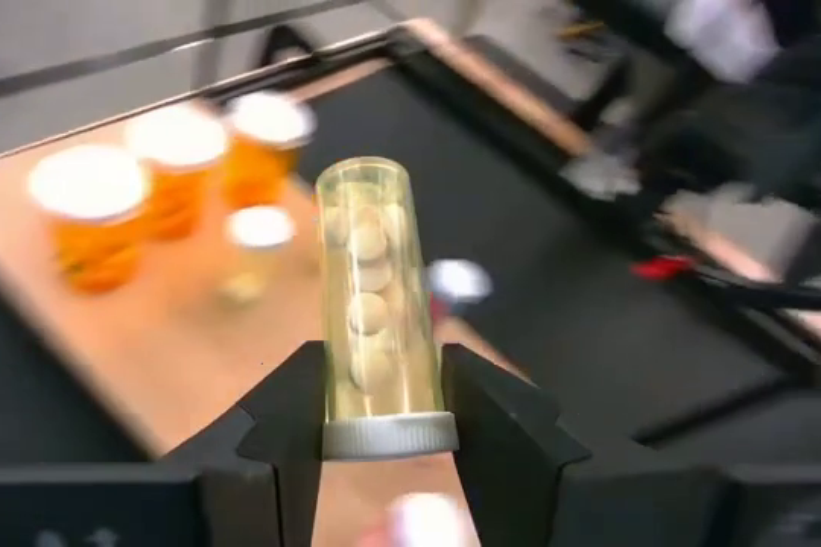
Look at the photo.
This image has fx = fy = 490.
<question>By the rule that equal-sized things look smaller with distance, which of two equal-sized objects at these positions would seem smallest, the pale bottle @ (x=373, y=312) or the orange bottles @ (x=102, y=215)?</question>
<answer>the orange bottles</answer>
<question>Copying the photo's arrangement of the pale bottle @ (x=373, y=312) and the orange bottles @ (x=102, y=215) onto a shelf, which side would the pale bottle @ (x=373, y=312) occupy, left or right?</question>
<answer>right</answer>
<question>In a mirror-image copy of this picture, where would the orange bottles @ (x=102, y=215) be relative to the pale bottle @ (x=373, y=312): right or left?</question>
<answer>right</answer>
